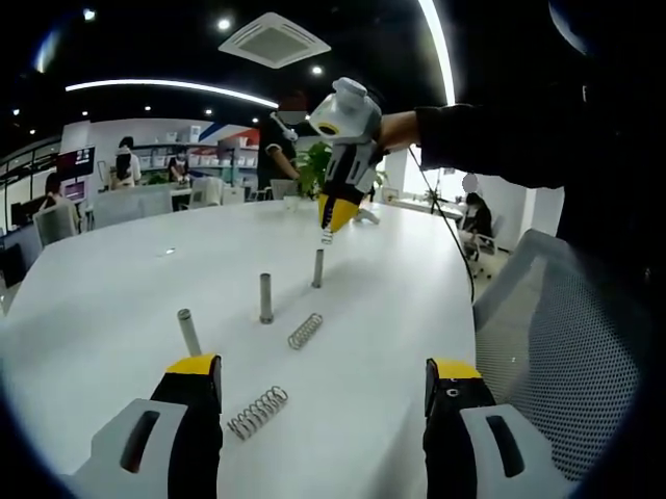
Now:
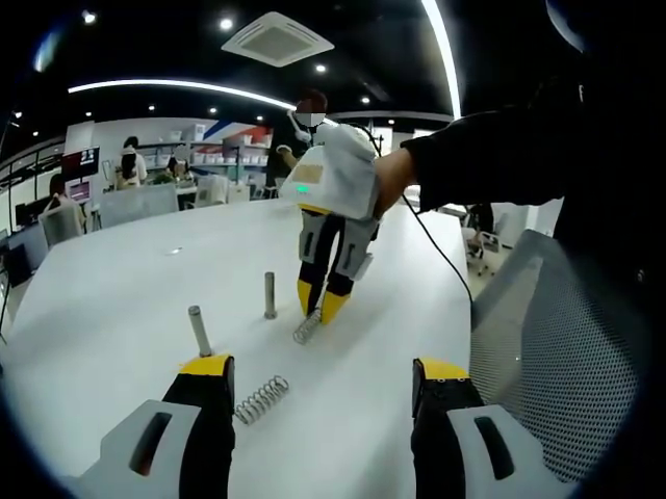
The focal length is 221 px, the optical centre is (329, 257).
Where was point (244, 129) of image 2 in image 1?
[239, 131]
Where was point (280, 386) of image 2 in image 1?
[278, 397]
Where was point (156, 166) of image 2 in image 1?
[151, 167]
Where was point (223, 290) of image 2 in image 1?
[216, 292]
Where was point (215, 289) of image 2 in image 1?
[208, 291]
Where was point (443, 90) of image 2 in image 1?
[439, 93]
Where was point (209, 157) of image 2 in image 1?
[204, 159]
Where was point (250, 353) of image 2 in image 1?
[245, 359]
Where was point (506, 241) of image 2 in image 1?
[502, 244]
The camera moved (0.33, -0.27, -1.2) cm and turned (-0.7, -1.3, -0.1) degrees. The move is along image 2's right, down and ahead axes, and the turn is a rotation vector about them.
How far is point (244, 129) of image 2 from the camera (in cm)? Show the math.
In image 1: (239, 131)
Lens distortion: too large to triangulate
Depth by eye ≈ 395.2 cm
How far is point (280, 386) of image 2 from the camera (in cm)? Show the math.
In image 1: (278, 397)
Lens distortion: too large to triangulate
Depth by eye ≈ 16.3 cm
